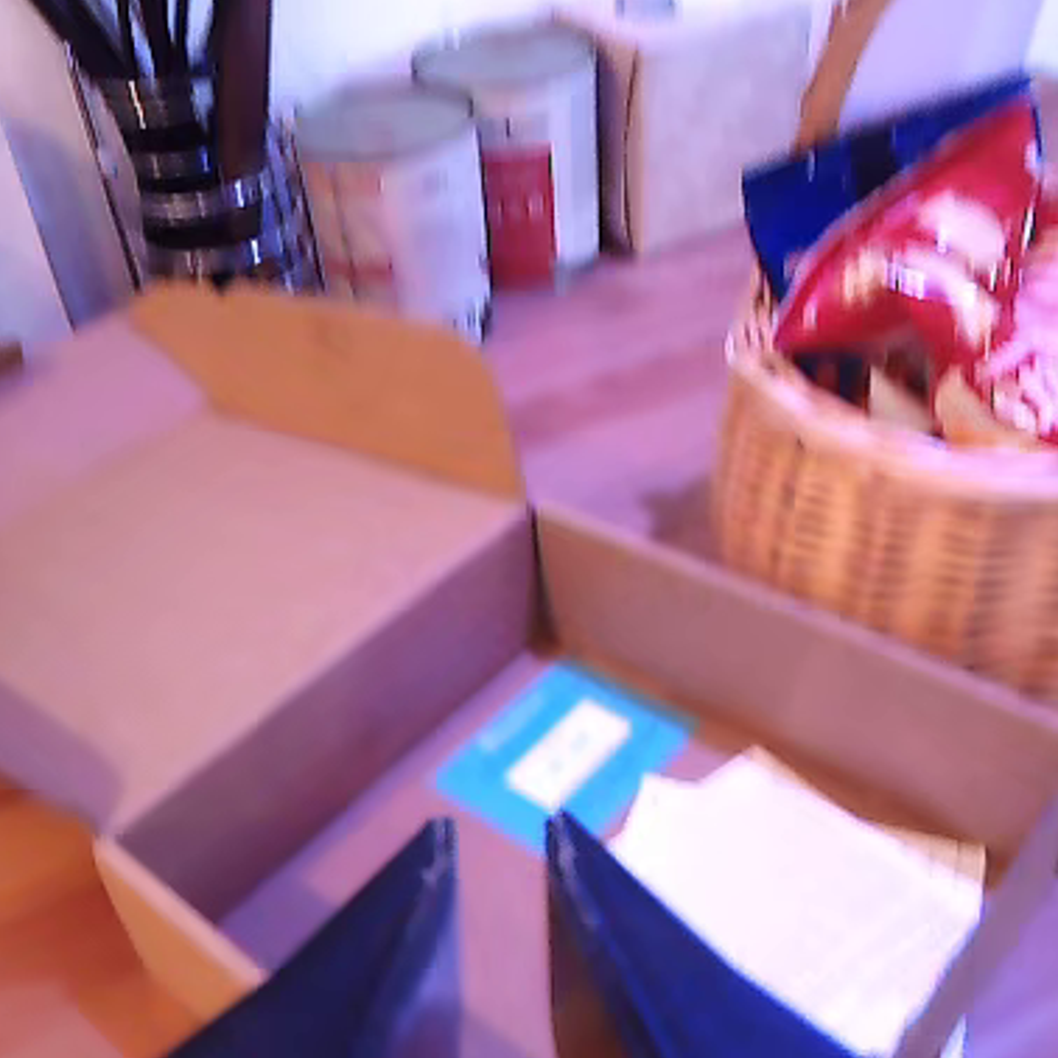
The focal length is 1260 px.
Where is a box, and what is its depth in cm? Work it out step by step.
Location: (222, 566)
Edge pixels: (199, 1015), (523, 494)
Size in pixels = sqrt((523 - 199)**2 + (1015 - 494)**2) = 614 px
Actual size ~ 20.5 cm
Distance = focal length * actual size / size in pixels = 1260 * 20.5 / 614 = 42.1 cm
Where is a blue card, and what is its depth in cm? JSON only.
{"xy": [577, 745], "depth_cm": 44.9}
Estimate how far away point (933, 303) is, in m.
0.381
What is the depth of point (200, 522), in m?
0.457
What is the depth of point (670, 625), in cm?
44.0
